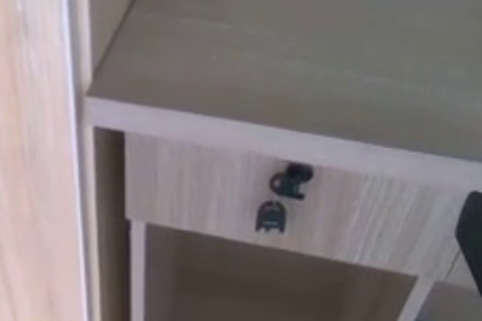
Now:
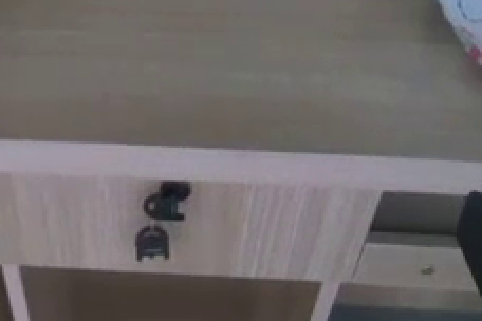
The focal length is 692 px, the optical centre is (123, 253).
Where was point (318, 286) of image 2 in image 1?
[414, 280]
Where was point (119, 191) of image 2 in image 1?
[249, 166]
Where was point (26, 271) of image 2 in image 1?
[151, 229]
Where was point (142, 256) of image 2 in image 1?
[260, 228]
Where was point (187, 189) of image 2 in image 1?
[310, 172]
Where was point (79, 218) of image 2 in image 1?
[210, 188]
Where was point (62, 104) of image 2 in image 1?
[213, 86]
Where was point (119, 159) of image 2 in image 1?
[257, 139]
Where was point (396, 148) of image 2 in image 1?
out of view
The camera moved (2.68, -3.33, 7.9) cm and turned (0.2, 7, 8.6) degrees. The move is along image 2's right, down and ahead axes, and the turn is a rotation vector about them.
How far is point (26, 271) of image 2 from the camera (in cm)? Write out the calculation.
In image 1: (151, 229)
Lens distortion: small
With the camera's turn undone = (151, 229) rotated by (-0.2, -7, -8.6) degrees = (63, 234)
Shift in x = 63 - 26 = 37 px
Pixels from centre = 63 - 123 = -60 px
Depth = (focal length · move right - pixels from centre · move ahead) / shift = (692 · 2.68 - (-60) · 7.9) / 37 = (1854.56 - (-474)) / 37 = 2328.56 / 37 = 62.9 cm
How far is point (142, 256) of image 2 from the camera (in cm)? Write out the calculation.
In image 1: (260, 228)
Lens distortion: small
With the camera's turn undone = (260, 228) rotated by (-0.2, -7, -8.6) degrees = (169, 217)
Shift in y = 217 - 256 = -39 px
Pixels from centre = 217 - 253 = -36 px
Depth = (focal length · move down - pixels from centre · move ahead) / shift = (692 · (-3.33) - (-36) · 7.9) / (-39) = (-2304.36 - (-284.4)) / (-39) = -2019.96 / (-39) = 51.8 cm
